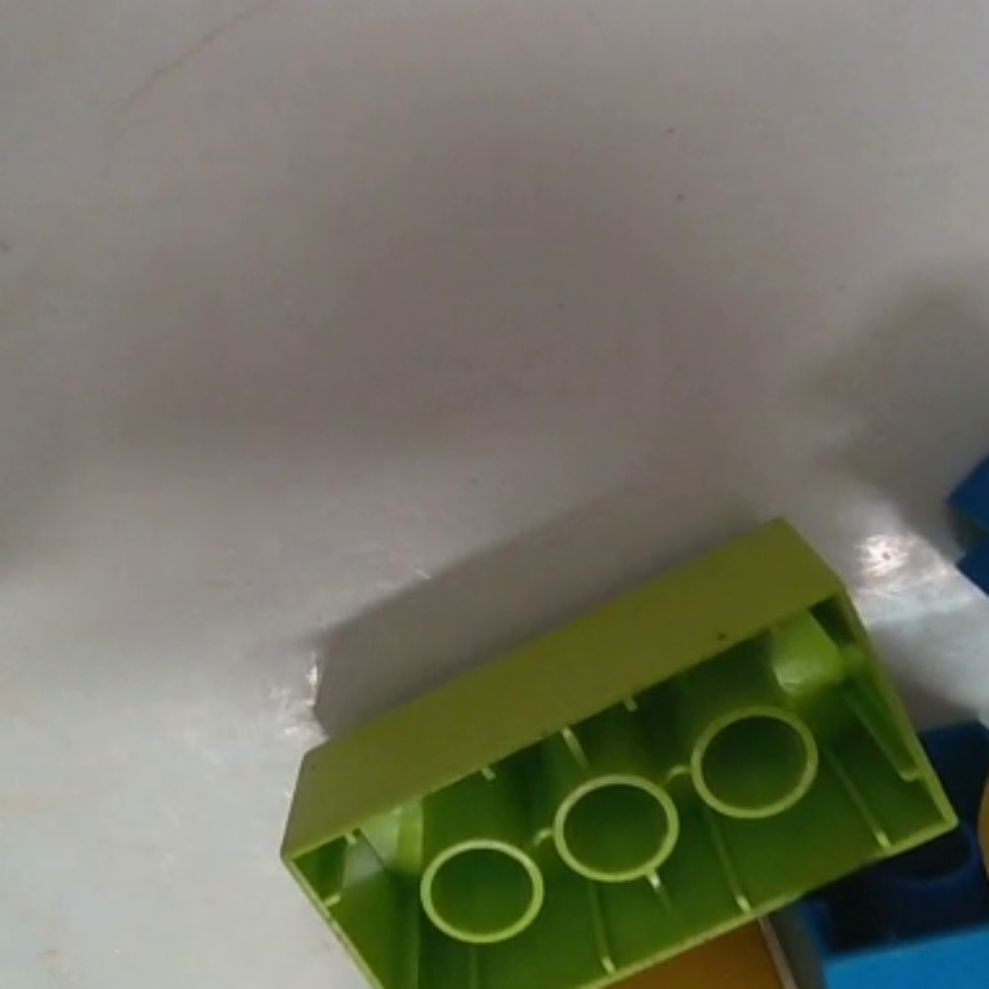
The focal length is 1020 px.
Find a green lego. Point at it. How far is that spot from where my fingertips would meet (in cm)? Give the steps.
Where the fingertips would meet: pixel (469, 791), depth ≈ 9.4 cm
Green lego: pixel (569, 712), depth ≈ 10.2 cm
Ahead = object depth - fingertip depth = 10.2 - 9.4 = 0.8 cm
Right of the fingertips ≈ 1.0 cm
Down from the fingertips ≈ -0.5 cm
Total distance = √(ahead² + right² + down²) = √(0.8² + 1.0² + (-0.5)²) = 1.4 cm
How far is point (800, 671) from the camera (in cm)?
10.6
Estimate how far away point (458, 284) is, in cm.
11.3
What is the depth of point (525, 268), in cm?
11.2
